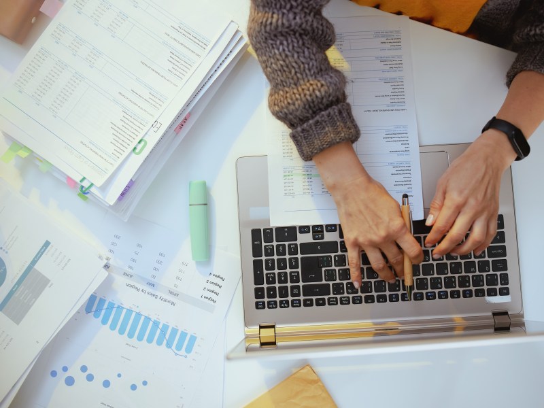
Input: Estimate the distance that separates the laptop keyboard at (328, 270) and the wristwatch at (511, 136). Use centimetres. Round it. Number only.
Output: 30
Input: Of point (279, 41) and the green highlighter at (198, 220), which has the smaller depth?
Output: point (279, 41)
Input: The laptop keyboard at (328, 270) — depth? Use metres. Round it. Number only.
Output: 0.84
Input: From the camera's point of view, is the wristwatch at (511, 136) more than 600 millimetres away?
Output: Yes.
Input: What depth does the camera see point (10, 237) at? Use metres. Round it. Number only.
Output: 0.87
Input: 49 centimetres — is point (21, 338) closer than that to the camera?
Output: No.
